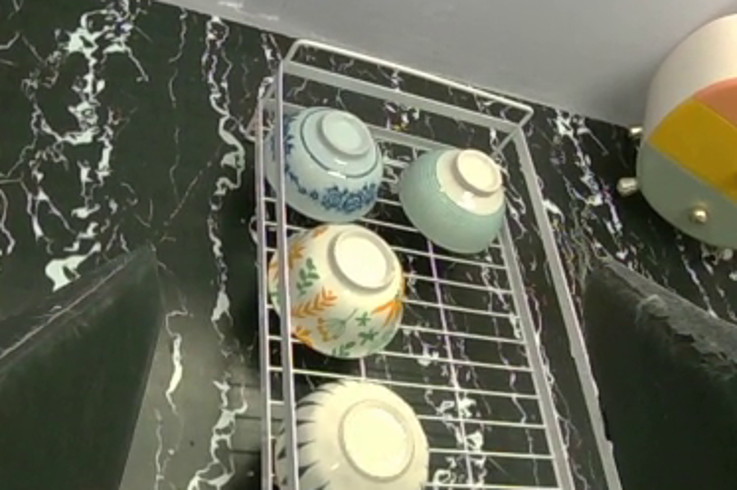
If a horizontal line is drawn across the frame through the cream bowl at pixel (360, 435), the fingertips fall above it.
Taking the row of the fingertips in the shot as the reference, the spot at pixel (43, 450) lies below it.
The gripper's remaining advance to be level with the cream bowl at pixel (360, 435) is 11.8 cm.
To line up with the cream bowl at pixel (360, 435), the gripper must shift left.
